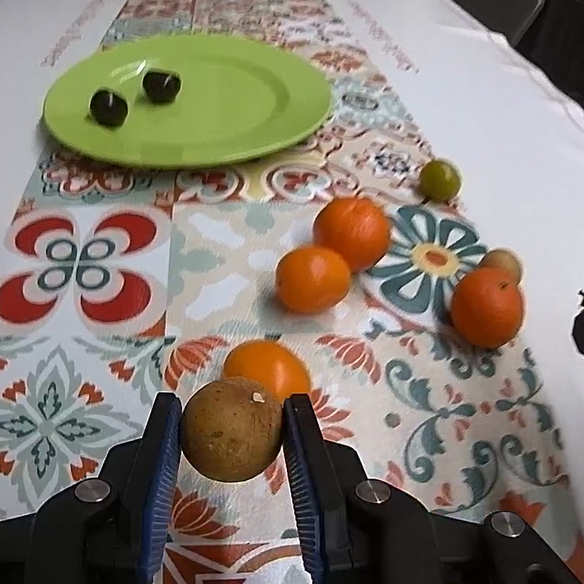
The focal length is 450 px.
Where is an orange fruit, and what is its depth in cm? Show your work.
Pixel: (349, 225)
Edge pixels: (324, 207), (384, 253)
Size in the image = sqrt((384 - 324)^2 + (253 - 207)^2) = 76 px
Real size: about 3.8 cm
Depth = focal length * real size / size in the image = 450 * 3.8 / 76 = 22.5 cm
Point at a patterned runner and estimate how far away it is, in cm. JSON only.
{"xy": [132, 287], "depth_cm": 22.2}
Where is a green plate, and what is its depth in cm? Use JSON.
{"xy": [251, 98], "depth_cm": 33.2}
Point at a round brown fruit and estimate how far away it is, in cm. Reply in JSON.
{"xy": [230, 437], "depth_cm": 10.6}
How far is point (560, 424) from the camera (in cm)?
17.8
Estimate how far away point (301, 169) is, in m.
0.29
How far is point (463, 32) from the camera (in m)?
0.55
